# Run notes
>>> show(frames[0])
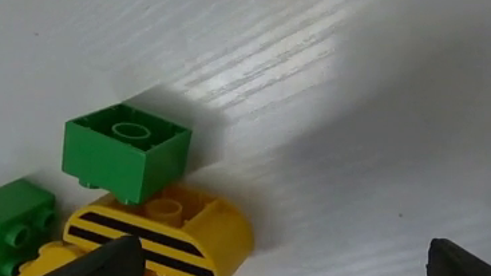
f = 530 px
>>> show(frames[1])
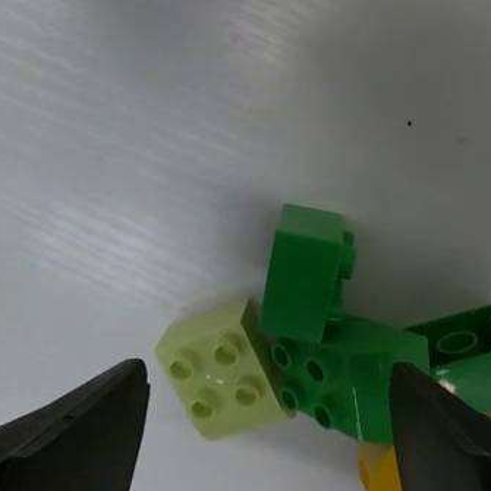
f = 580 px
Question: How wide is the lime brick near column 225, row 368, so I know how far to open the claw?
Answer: Approx. 0.033 metres

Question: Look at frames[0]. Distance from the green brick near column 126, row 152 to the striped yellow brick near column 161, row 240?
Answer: Approx. 0.032 metres

